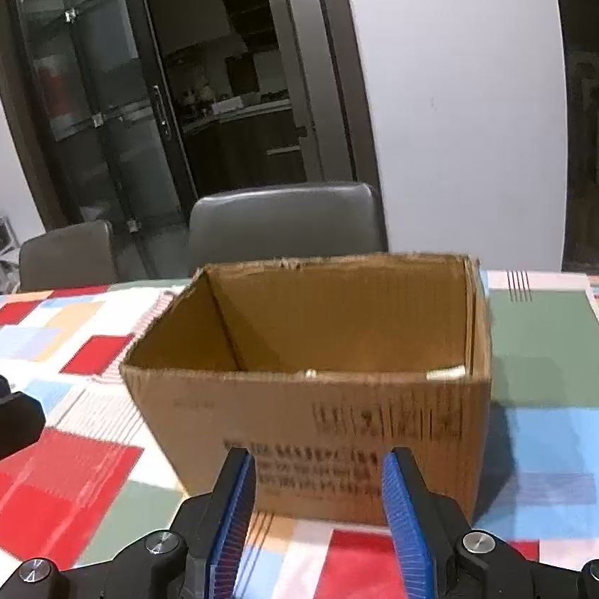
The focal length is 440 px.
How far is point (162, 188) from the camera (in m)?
1.638
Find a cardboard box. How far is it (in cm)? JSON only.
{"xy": [302, 363], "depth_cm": 41.5}
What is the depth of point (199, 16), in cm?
274.5
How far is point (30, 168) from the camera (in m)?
1.585
